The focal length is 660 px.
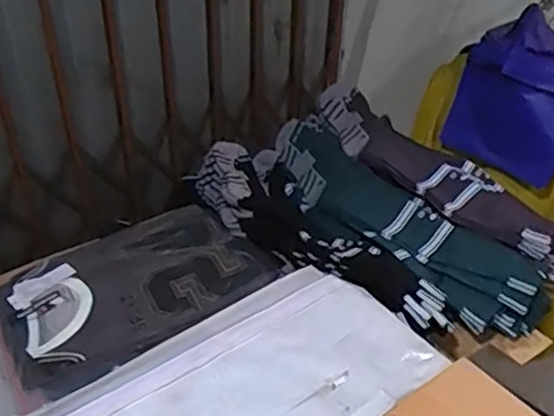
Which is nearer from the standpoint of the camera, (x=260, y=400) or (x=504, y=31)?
(x=260, y=400)

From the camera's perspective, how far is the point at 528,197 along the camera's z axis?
154.4 centimetres

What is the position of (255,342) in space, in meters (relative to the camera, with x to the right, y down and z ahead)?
(-0.027, 0.172, 0.841)

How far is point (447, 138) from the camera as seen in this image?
5.304 ft

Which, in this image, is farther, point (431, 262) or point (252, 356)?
point (431, 262)

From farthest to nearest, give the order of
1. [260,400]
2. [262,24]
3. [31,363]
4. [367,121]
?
[262,24] > [367,121] > [31,363] > [260,400]

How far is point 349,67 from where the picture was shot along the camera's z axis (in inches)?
87.81

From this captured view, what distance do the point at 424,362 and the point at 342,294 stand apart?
0.143m

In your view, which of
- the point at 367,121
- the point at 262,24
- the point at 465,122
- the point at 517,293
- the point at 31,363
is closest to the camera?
the point at 31,363

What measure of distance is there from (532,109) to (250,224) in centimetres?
72.9

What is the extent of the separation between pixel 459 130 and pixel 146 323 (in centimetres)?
97.4

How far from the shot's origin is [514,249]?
105.5 centimetres

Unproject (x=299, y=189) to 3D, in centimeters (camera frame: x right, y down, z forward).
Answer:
(4.2, -3.4, 122.4)

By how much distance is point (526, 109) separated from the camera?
143.2 cm

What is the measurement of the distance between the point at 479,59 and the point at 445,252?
1.922 ft

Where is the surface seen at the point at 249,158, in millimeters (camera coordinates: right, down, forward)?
(-52, -93, 1250)

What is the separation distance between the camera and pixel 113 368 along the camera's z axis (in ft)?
2.726

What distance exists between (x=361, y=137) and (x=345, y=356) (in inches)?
20.92

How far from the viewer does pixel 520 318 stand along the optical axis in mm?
1000

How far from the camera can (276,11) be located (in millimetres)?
2237

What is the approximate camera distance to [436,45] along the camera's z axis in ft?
6.439

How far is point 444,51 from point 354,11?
1.472 feet
